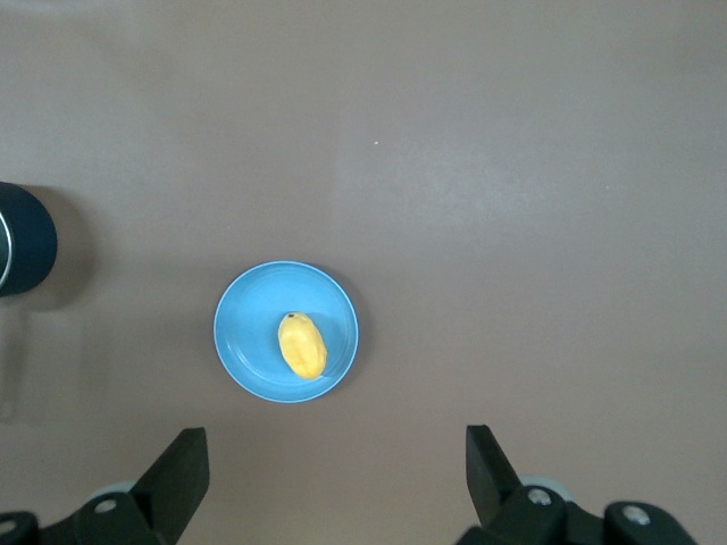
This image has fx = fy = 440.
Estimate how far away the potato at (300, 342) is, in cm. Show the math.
Real size ≈ 9.2 cm
Edges: (289, 313), (315, 378)
Apparent size = sqrt((315 - 289)^2 + (378 - 313)^2) = 70 px
Depth = focal length * real size / apparent size = 440 * 9.2 / 70 = 57.8 cm
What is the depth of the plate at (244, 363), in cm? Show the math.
Real size ≈ 19.9 cm
Edges: (214, 332), (358, 332)
Apparent size = 358 - 214 = 144 px
Depth = focal length * real size / apparent size = 440 * 19.9 / 144 = 60.8 cm
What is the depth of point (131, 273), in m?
0.619
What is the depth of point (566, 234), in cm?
59.3
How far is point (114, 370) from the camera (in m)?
0.637
